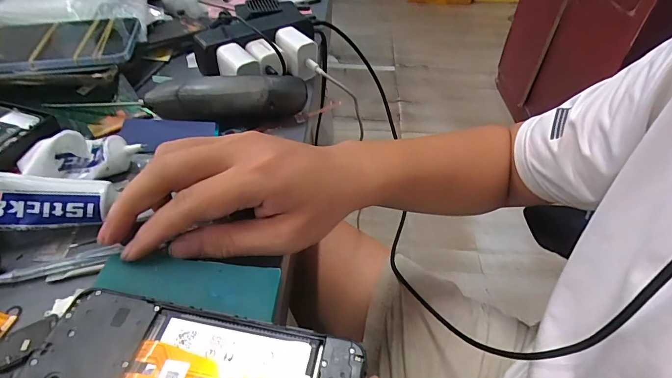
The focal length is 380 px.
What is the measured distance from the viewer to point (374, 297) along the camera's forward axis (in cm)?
47.3

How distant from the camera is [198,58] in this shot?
411mm

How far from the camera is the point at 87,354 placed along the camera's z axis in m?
0.185

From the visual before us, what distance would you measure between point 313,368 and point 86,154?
10.09 inches

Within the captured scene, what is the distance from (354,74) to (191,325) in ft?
6.614

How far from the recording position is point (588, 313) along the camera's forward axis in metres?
0.287

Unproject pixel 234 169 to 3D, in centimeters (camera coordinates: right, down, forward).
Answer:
(-6.1, -1.2, 22.6)

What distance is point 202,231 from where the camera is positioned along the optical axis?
0.236 m

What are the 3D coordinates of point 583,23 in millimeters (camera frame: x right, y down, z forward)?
(718, -480, 1097)

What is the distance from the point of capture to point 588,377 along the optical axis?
26.2 cm

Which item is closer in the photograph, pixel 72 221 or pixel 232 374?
pixel 232 374

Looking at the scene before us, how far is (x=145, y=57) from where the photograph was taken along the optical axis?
445mm

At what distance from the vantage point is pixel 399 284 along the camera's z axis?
1.545 ft

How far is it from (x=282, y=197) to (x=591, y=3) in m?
1.239

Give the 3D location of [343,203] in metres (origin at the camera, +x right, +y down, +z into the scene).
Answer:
(0.005, 0.010, 0.261)

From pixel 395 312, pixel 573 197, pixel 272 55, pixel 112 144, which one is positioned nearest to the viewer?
pixel 112 144

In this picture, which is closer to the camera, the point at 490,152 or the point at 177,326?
the point at 177,326

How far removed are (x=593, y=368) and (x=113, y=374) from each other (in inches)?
11.53

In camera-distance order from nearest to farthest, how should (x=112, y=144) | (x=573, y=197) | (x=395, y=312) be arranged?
(x=112, y=144) < (x=573, y=197) < (x=395, y=312)

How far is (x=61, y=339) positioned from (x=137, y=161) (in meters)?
0.174

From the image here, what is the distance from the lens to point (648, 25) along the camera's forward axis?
3.002 feet

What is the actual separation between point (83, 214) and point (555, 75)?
1.396 m

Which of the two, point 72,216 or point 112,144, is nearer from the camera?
point 72,216
